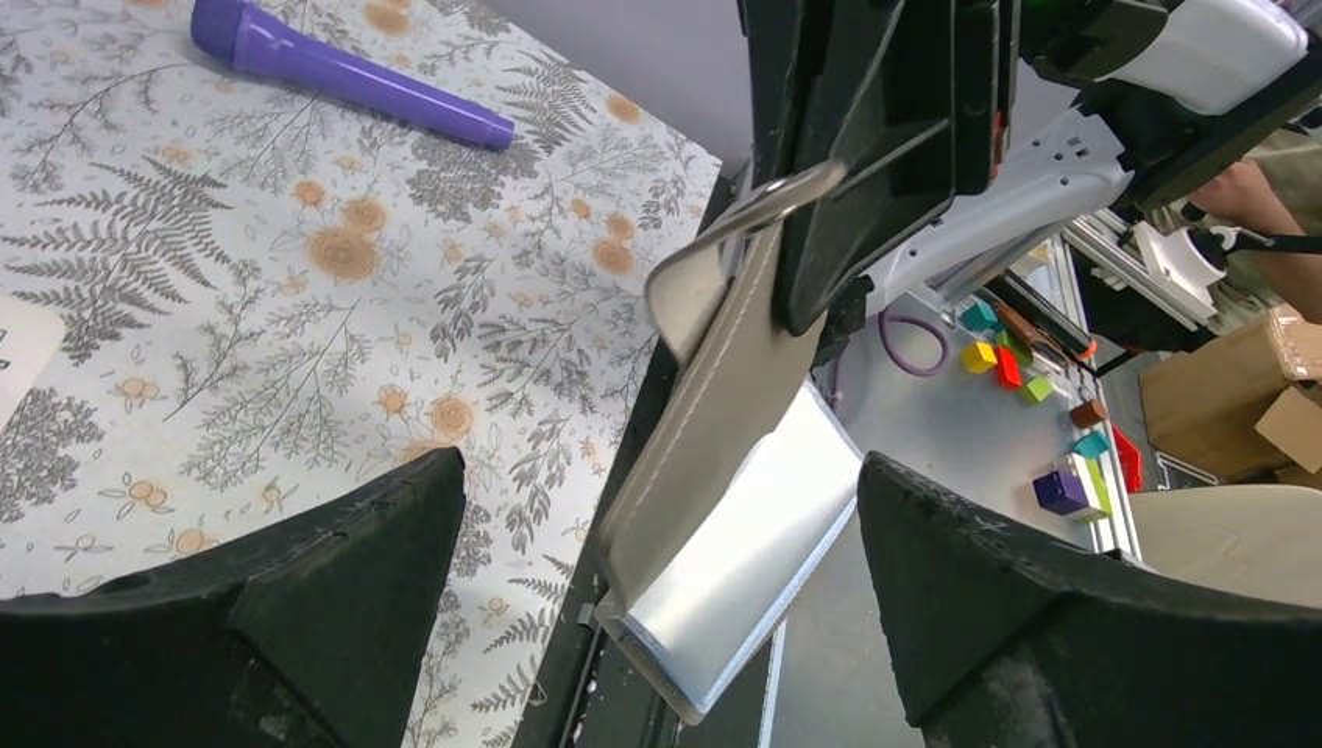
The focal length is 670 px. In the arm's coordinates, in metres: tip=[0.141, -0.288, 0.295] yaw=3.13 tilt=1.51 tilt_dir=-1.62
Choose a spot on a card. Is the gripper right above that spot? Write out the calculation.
Card: at (30, 323)
Going straight down, the gripper lands at: (654, 465)
Offset right in the image ≈ -0.235 m
Offset up in the image ≈ 0.161 m
Image right, in the arm's axes = (cos(yaw), sin(yaw)) = (cos(3.13), sin(3.13)) = (-1.000, 0.012)
Image up, in the arm's axes = (-sin(yaw), cos(yaw)) = (-0.012, -1.000)
Move = offset right × image right + offset up × image up = -0.235 × (-1.000, 0.012) + 0.161 × (-0.012, -1.000) = (0.233, -0.164) m
New position = tip + move = (0.141, -0.288) + (0.233, -0.164) = (0.374, -0.452) m
Length of the move = √(0.233² + (-0.164)²) = 0.285 m
Lined up (within 0.02 m)? 0.285 ≥ 0.02, so no
